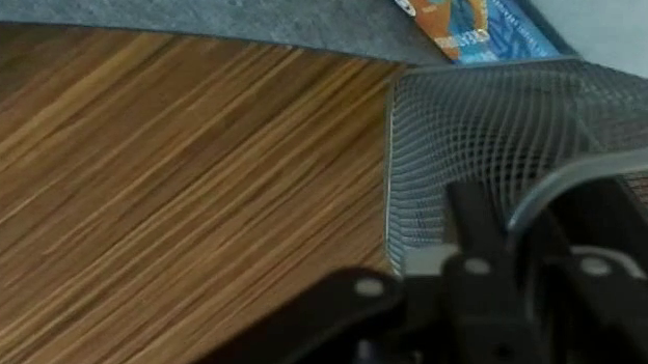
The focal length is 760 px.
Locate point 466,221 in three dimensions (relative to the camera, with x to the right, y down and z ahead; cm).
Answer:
(2.8, 0.8, 14.7)

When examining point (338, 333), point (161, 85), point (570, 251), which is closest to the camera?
point (338, 333)

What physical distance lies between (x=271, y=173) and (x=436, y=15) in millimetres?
523

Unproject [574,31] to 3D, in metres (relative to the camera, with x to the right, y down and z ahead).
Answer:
(0.240, -0.144, 0.715)

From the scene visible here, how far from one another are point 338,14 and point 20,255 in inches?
23.11

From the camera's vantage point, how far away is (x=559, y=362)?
0.129 metres

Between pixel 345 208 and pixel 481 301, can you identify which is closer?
pixel 481 301

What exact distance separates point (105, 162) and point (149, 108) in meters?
0.024

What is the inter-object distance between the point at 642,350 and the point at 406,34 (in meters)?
0.758

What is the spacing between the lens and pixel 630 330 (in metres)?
0.101

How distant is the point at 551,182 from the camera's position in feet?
0.497

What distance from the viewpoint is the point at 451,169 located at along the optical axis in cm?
19.2

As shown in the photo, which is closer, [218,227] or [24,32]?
[24,32]

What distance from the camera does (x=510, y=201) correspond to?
160 mm

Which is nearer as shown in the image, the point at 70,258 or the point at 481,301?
the point at 481,301

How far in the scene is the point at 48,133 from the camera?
10.10 inches

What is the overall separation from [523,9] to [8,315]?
58.1 cm

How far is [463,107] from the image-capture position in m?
0.209

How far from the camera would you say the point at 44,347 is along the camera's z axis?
0.285 m

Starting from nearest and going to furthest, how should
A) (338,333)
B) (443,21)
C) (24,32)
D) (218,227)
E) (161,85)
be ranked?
(338,333) → (24,32) → (161,85) → (218,227) → (443,21)

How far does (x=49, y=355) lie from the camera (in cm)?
28.7

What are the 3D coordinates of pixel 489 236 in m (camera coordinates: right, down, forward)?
(0.031, 0.010, 0.140)

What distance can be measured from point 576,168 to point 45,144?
17.8cm
